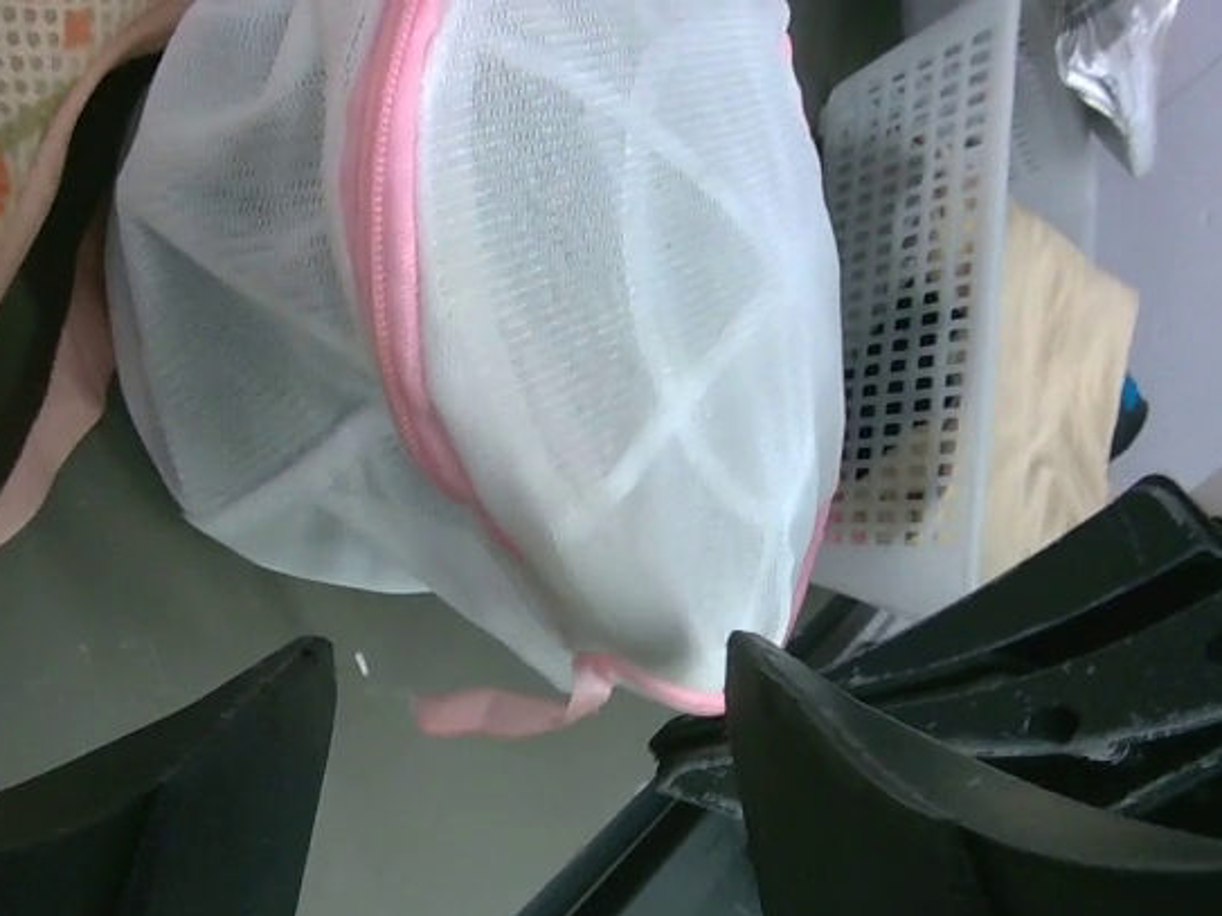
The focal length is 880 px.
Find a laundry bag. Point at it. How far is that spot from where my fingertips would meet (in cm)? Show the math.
Where the fingertips would meet: at (526, 655), depth ≈ 14.9 cm
Laundry bag: at (475, 271), depth ≈ 11.7 cm
Forward = object depth − fingertip depth = 11.7 − 14.9 = -3.2 cm
Right of the fingertips ≈ -0.7 cm
Down from the fingertips ≈ -5.5 cm
Distance = √(forward² + right² + down²) = √((-3.2)² + (-0.7)² + (-5.5)²) = 6.4 cm
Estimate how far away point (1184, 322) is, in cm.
58.8
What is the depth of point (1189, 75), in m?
0.552
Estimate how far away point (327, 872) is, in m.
0.250
